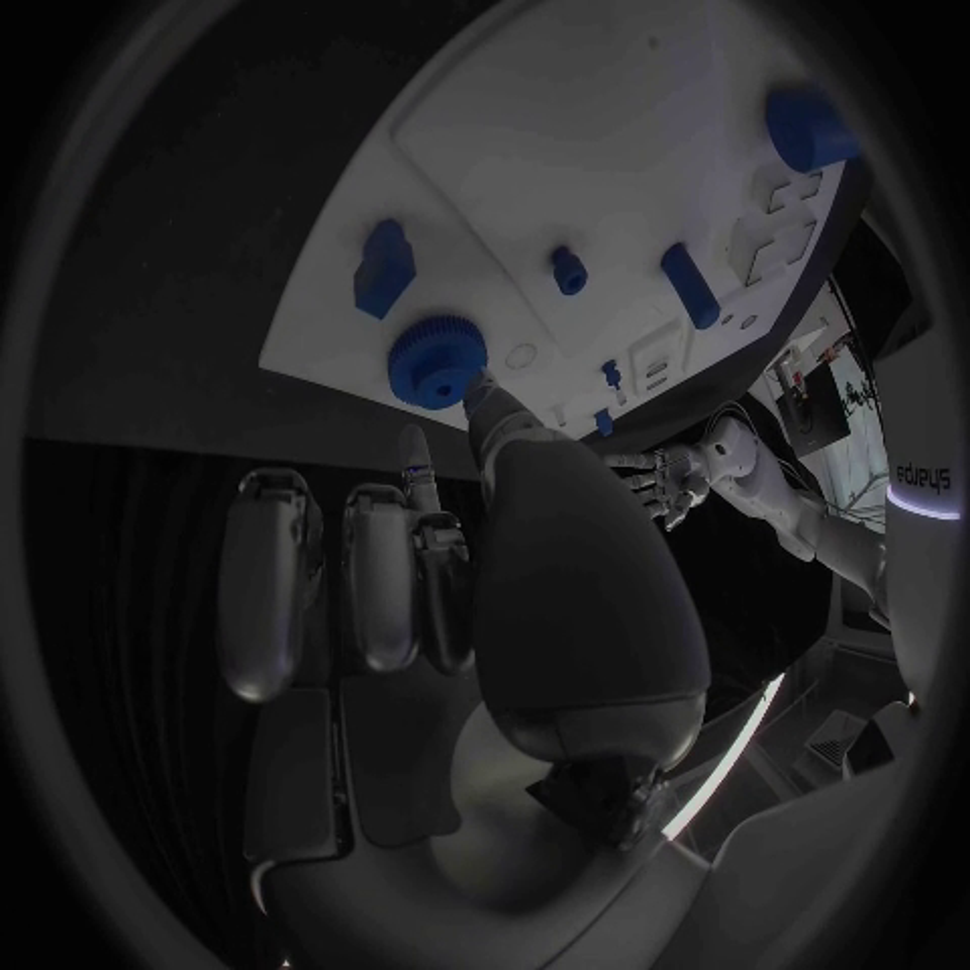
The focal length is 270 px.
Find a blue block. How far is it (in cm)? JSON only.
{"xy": [384, 271], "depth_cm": 7.7}
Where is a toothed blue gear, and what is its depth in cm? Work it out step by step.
Pixel: (433, 364)
Edges: (407, 401), (464, 320)
Span in pixels = √((464 - 407)² + (401 - 320)²) = 99 px
Physical span ≈ 5.2 cm
Depth = focal length · physical span / span in pixels = 270 · 5.2 / 99 = 14.2 cm
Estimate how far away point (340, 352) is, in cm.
13.2
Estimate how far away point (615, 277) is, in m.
0.12
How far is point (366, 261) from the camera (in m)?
0.08
